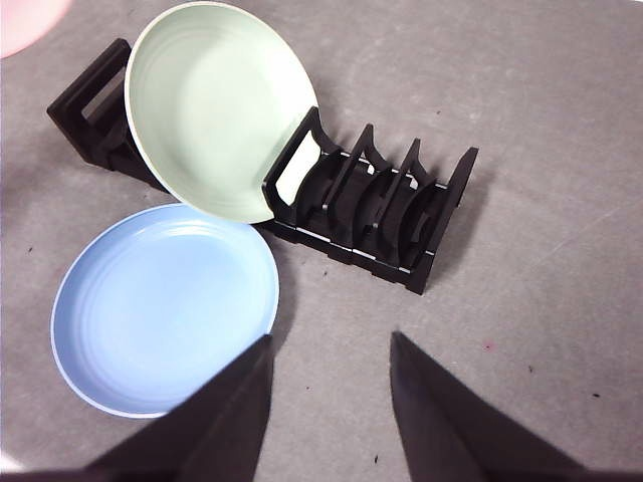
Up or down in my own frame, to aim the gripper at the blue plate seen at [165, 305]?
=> down
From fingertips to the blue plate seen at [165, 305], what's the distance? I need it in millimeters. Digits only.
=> 333
